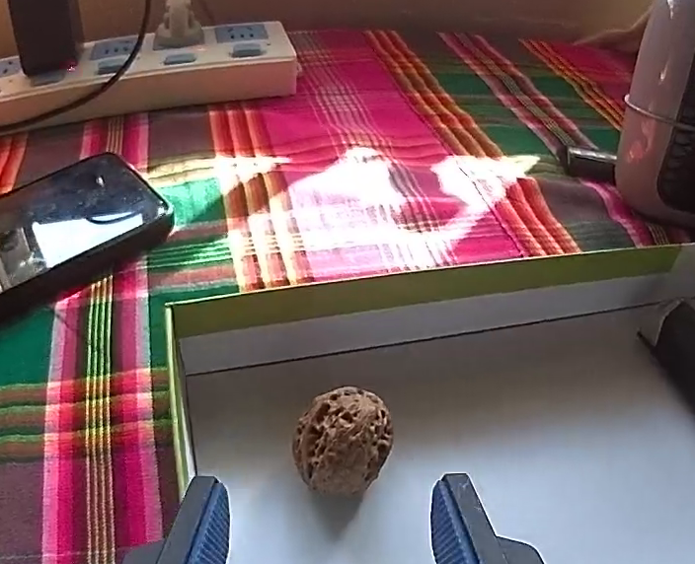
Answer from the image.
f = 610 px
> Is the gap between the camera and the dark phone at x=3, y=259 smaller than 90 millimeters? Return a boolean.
False
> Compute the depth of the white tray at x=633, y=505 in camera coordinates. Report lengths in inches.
7.0 inches
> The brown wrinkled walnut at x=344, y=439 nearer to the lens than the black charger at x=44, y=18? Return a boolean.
True
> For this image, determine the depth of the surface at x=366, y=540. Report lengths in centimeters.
16.5 centimeters
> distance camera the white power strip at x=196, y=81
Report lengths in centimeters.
34.0 centimeters
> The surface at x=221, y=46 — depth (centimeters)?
35.8 centimeters
